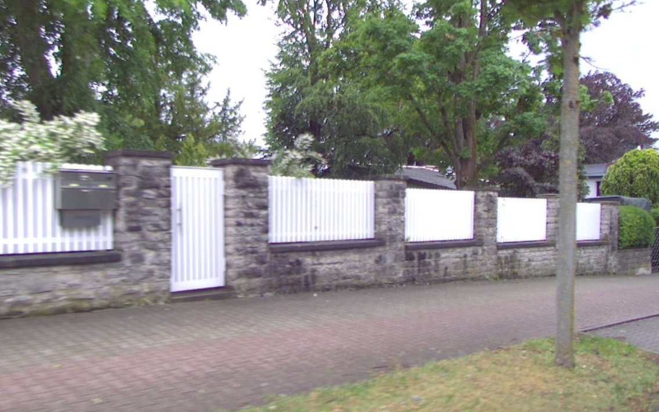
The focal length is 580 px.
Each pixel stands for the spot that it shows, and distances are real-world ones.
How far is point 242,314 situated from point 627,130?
64096mm

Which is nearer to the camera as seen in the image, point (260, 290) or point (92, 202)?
point (92, 202)

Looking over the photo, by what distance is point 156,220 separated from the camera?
7499mm

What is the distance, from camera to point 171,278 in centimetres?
766

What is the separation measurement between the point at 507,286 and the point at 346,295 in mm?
4491

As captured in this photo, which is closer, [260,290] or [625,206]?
[260,290]

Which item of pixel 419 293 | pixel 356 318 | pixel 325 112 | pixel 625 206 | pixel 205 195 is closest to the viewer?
pixel 356 318

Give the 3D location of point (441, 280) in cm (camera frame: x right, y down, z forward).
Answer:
(229, 149, 1228)

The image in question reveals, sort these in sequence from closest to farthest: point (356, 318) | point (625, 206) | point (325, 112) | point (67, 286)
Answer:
point (67, 286) → point (356, 318) → point (625, 206) → point (325, 112)

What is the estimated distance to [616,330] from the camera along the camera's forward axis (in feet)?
28.5

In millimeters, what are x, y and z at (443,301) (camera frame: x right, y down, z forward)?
(1841, 1512, 9633)

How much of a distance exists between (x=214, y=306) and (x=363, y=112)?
24462 millimetres

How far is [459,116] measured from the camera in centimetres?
1983

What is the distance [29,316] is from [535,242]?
12.2 meters

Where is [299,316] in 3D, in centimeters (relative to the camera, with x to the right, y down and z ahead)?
(-40, 137, 740)

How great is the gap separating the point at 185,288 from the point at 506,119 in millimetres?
16399

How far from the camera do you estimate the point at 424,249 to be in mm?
11877

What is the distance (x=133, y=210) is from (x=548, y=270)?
38.3ft

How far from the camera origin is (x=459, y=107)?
64.2 feet

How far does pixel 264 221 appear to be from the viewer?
29.2ft

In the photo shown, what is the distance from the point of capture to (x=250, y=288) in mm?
8726

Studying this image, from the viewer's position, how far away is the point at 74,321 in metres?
6.17

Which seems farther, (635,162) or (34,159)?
(635,162)
